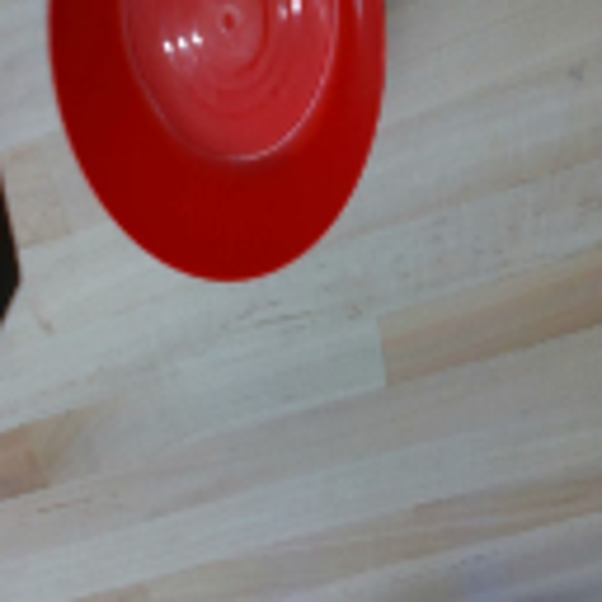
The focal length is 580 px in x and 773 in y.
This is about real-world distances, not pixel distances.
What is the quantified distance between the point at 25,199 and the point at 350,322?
0.159 m

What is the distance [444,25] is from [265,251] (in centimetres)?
10.1

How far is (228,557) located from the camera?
1.175 feet

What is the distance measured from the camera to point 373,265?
0.923 feet

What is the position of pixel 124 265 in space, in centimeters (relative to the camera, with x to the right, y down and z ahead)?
(-8.5, -1.2, 28.0)

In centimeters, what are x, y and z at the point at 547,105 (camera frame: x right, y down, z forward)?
(10.6, -6.3, 25.3)

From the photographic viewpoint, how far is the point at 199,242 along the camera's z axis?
23.9 centimetres

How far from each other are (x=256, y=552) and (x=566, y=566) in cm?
19.2

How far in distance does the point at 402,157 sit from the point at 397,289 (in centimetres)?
5.1

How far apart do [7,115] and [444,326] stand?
215mm

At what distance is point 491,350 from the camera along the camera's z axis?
301 mm

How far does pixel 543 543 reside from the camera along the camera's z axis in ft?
1.165

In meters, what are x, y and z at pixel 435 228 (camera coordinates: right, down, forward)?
(0.063, -0.025, 0.274)

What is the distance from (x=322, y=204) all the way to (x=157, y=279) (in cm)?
9.5

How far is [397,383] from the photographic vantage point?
30.8cm

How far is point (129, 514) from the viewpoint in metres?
0.343

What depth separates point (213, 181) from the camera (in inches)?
9.92

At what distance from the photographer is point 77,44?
21.4 cm
